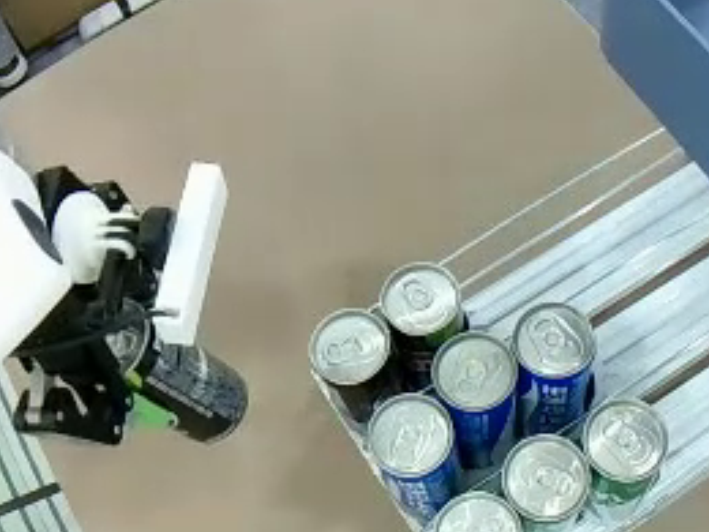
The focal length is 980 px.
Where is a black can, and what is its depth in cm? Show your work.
Location: (350, 342)
Edges: (326, 384), (388, 339)
Apparent size = sqrt((388 - 326)**2 + (384 - 339)**2) = 77 px
Real size ~ 4.8 cm
Distance from the camera = focal length * real size / apparent size = 980 * 4.8 / 77 = 61.1 cm
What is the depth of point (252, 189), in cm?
81.1
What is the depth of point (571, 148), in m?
0.82
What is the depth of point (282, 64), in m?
0.86
